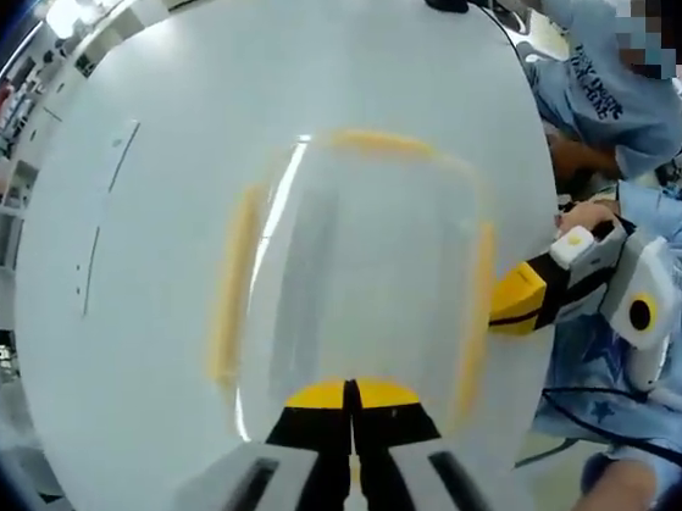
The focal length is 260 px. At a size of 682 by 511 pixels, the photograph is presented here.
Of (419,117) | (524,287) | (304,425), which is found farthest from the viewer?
(419,117)

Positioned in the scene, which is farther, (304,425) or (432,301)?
(432,301)

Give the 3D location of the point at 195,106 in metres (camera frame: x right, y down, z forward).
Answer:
(-0.187, -0.190, 0.251)

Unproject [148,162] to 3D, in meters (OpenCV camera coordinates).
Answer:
(-0.243, -0.117, 0.241)

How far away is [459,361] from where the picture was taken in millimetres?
183

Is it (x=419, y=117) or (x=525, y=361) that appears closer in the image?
(x=525, y=361)

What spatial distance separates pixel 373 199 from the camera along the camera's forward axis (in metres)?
0.212

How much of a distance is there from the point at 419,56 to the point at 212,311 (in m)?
0.371

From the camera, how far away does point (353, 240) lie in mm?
206

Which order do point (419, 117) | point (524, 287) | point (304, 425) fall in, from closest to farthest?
point (304, 425), point (524, 287), point (419, 117)

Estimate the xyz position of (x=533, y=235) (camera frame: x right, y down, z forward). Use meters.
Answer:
(0.185, -0.020, 0.197)

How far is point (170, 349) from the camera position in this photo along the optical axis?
0.199 meters

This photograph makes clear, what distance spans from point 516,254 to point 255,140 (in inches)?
10.74

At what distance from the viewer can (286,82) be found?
0.245m

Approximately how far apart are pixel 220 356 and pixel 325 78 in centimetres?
30.5

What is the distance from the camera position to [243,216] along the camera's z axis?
0.217 m

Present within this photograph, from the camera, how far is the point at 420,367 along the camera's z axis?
0.185 m

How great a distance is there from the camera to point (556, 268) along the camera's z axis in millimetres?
118

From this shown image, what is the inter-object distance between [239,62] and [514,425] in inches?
21.12

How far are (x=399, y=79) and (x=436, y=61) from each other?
7.3 cm

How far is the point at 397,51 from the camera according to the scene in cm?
24.8

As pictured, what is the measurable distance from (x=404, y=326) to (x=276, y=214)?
0.141 metres

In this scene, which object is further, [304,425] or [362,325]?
[362,325]
